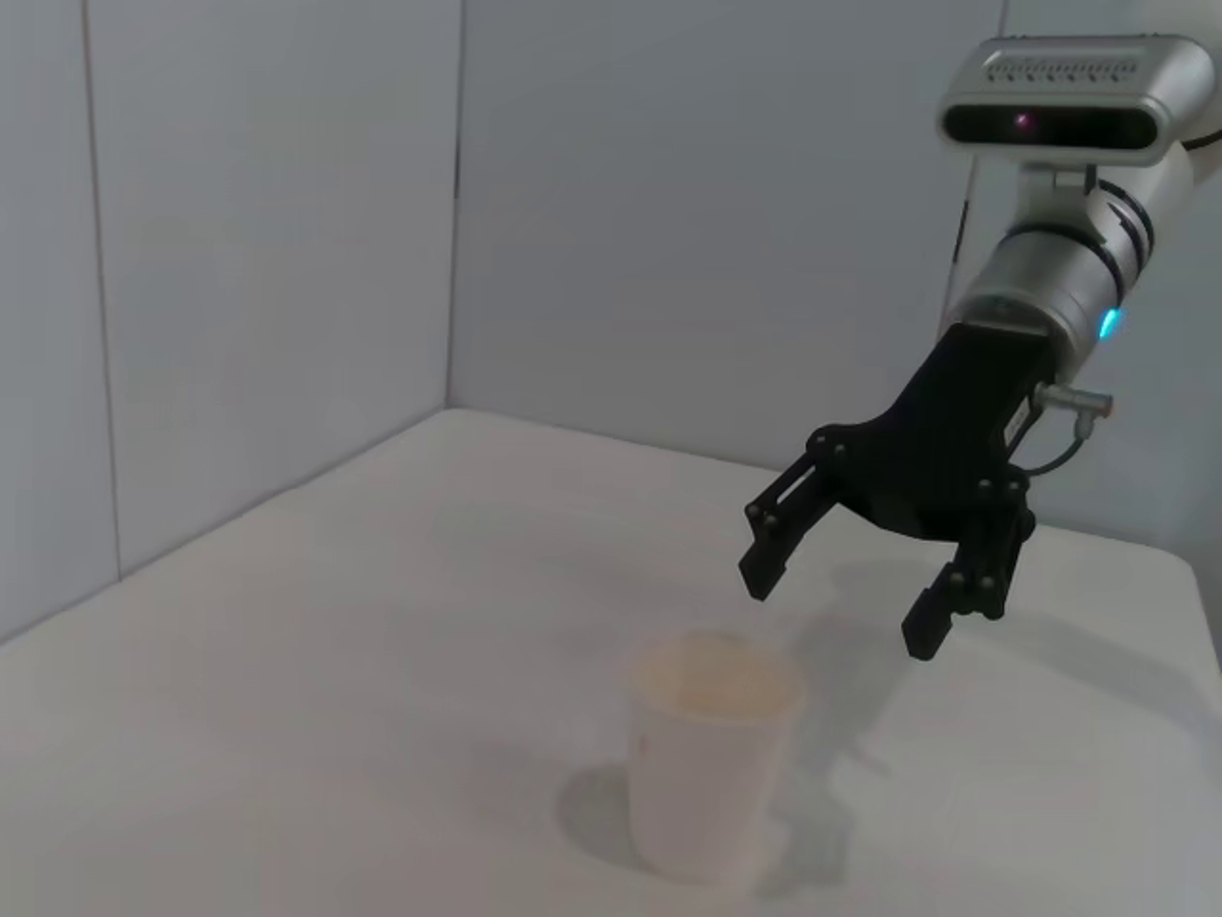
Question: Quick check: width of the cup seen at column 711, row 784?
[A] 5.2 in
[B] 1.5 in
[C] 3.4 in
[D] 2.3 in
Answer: [D]

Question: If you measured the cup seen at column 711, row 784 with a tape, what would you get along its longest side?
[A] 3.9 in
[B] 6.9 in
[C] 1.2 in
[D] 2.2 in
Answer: [A]

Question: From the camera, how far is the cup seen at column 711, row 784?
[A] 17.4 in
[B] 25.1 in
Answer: [A]

